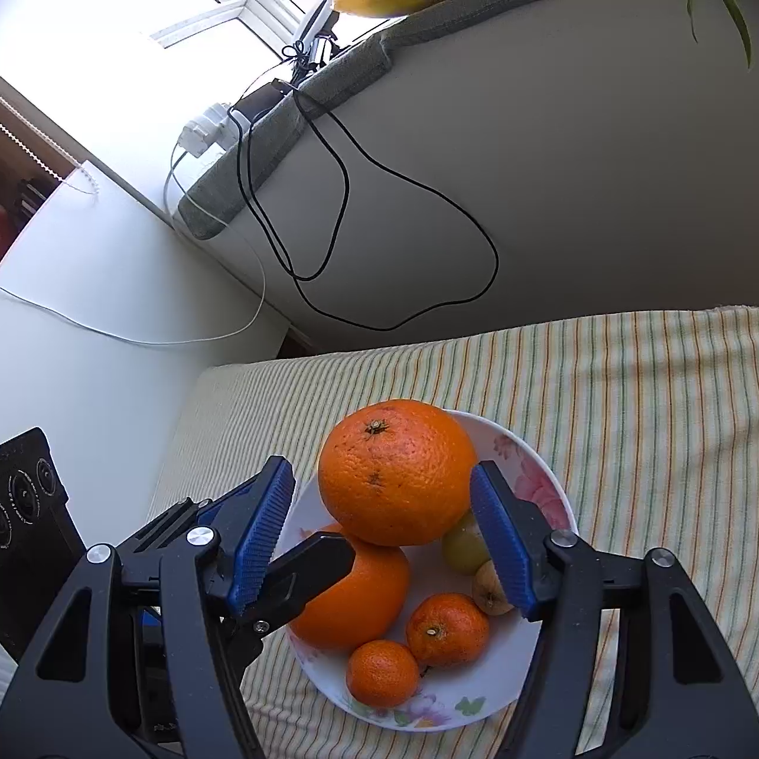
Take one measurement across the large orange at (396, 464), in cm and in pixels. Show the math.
Physical size ≈ 6.5 cm
Edges: (383, 544), (408, 399)
Size in pixels = √((408 - 383)² + (544 - 399)²) = 147 px
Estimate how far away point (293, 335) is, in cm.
70.8
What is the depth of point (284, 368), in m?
0.376
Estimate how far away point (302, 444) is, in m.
0.302
